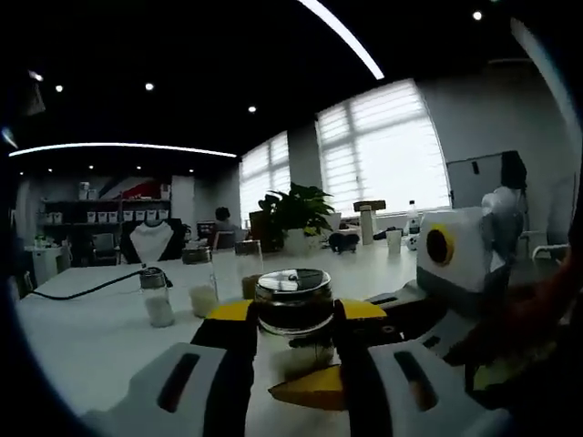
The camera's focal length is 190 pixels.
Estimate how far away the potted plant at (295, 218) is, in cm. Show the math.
Physical size ≈ 37.1 cm
Endpoints: (265, 230), (331, 206)
Apparent size = √((331 - 265)² + (230 - 206)²) = 70 px
Distance = focal length × physical size / apparent size = 190 × 37.1 / 70 = 100.7 cm
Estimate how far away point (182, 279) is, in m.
0.503
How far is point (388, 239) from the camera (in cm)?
70.6
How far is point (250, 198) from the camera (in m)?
4.096
